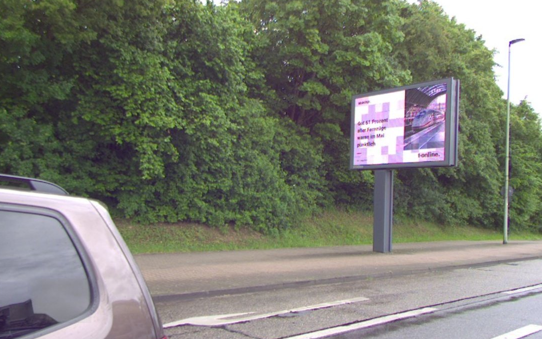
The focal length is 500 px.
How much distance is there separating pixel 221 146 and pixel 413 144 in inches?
270

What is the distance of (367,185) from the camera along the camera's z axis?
88.6ft

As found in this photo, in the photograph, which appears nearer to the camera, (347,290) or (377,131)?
(347,290)

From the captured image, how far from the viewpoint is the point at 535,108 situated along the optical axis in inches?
1531

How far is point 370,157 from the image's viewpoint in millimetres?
19034

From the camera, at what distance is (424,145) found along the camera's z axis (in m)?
17.6

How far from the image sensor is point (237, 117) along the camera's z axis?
18776mm

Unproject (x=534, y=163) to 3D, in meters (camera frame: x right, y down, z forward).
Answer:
(18.60, -0.30, 37.63)

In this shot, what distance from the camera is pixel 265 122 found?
20000 mm

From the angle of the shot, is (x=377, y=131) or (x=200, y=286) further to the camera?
(x=377, y=131)

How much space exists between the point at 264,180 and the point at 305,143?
307cm

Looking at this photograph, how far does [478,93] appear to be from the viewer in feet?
101

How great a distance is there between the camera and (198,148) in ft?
53.5

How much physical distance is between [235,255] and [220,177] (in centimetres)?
512

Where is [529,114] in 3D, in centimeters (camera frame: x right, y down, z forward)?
(1915, -384, 3982)

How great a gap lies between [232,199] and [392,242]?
807cm

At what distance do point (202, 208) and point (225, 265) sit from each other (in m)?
6.63

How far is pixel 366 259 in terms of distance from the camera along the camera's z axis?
15521 millimetres

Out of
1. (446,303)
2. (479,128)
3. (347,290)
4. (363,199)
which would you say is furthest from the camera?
(479,128)

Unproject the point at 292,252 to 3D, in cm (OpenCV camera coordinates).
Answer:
(68, 260, 1610)

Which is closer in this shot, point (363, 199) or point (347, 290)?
point (347, 290)

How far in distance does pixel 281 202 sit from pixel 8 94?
1132cm

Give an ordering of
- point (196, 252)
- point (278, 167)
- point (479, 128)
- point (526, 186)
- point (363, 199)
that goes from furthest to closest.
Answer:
point (526, 186)
point (479, 128)
point (363, 199)
point (278, 167)
point (196, 252)
